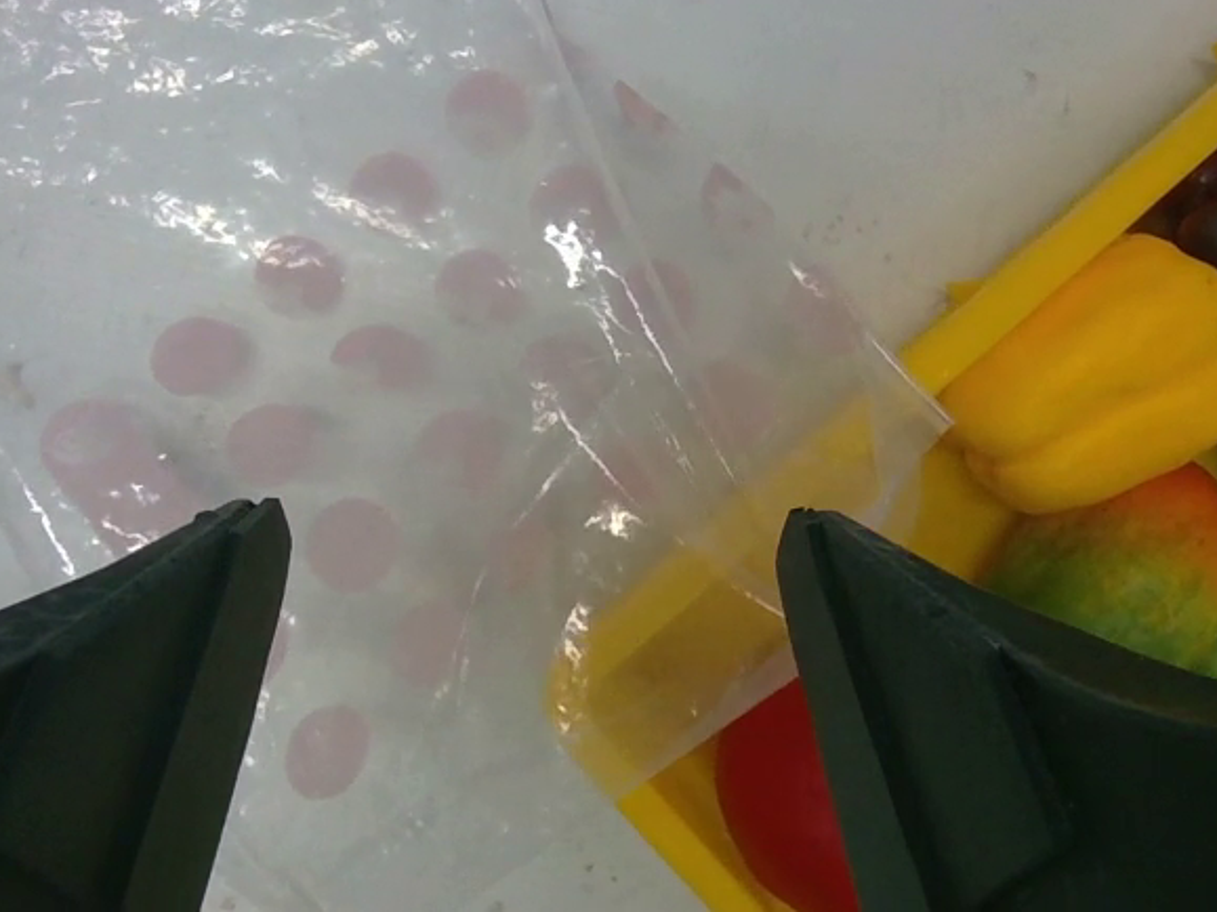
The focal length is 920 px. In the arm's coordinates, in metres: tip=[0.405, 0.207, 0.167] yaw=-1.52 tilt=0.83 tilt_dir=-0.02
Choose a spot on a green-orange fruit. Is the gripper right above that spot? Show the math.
Green-orange fruit: pixel (1121, 566)
Spot straight below the gripper: (500, 438)
Gap right in the image: about 0.181 m
Gap up in the image: about -0.034 m
Image right, in the arm's axes = (cos(yaw), sin(yaw)) = (cos(-1.52), sin(-1.52)) = (0.051, -0.999)
Image up, in the arm's axes = (-sin(yaw), cos(yaw)) = (0.999, 0.051)
Move = gap right * image right + gap up * image up = 0.181 * (0.051, -0.999) + (-0.034) * (0.999, 0.051) = (-0.025, -0.183) m
New position = tip + move = (0.405, 0.207) + (-0.025, -0.183) = (0.380, 0.024) m
Length of the move = sqrt((-0.025)^2 + (-0.183)^2) = 0.185 m
Lined up (within 0.02 m)? 0.185 >= 0.02, so no
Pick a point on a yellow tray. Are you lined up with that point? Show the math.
Yellow tray: pixel (688, 618)
Spot straight below the gripper: (500, 438)
Gap right in the image: about 0.049 m
Gap up in the image: about -0.044 m
Image right, in the arm's axes = (cos(yaw), sin(yaw)) = (cos(-1.52), sin(-1.52)) = (0.051, -0.999)
Image up, in the arm's axes = (-sin(yaw), cos(yaw)) = (0.999, 0.051)
Move = gap right * image right + gap up * image up = 0.049 * (0.051, -0.999) + (-0.044) * (0.999, 0.051) = (-0.041, -0.051) m
New position = tip + move = (0.405, 0.207) + (-0.041, -0.051) = (0.364, 0.156) m
Length of the move = sqrt((-0.041)^2 + (-0.051)^2) = 0.065 m
Lined up (within 0.02 m)? 0.065 >= 0.02, so no
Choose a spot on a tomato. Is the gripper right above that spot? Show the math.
Tomato: pixel (774, 797)
Spot straight below the gripper: (500, 438)
Gap right in the image: about 0.076 m
Gap up in the image: about -0.098 m
Image right, in the arm's axes = (cos(yaw), sin(yaw)) = (cos(-1.52), sin(-1.52)) = (0.051, -0.999)
Image up, in the arm's axes = (-sin(yaw), cos(yaw)) = (0.999, 0.051)
Move = gap right * image right + gap up * image up = 0.076 * (0.051, -0.999) + (-0.098) * (0.999, 0.051) = (-0.094, -0.081) m
New position = tip + move = (0.405, 0.207) + (-0.094, -0.081) = (0.311, 0.126) m
Length of the move = sqrt((-0.094)^2 + (-0.081)^2) = 0.124 m
Lined up (within 0.02 m)? 0.124 >= 0.02, so no
